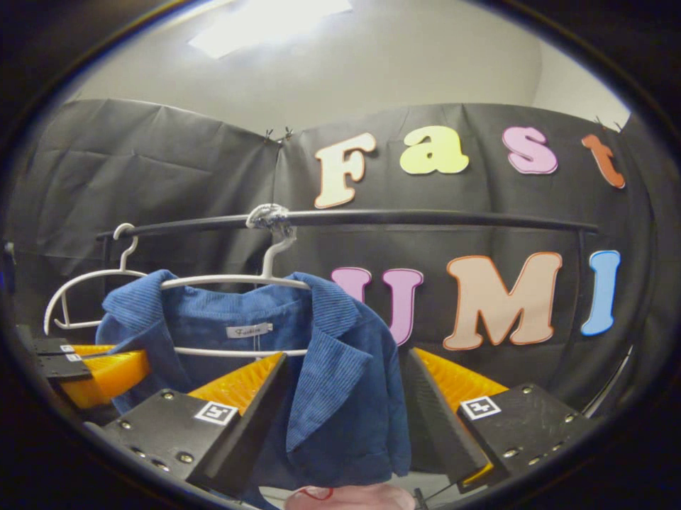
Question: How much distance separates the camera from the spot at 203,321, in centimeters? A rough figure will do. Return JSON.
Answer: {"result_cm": 20}

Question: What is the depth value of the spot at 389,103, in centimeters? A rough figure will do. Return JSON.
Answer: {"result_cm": 90}

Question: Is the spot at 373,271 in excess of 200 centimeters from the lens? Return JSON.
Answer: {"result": false}

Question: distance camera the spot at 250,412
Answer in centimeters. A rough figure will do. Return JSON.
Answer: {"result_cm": 7}

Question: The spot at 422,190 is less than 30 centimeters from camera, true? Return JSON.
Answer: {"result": false}

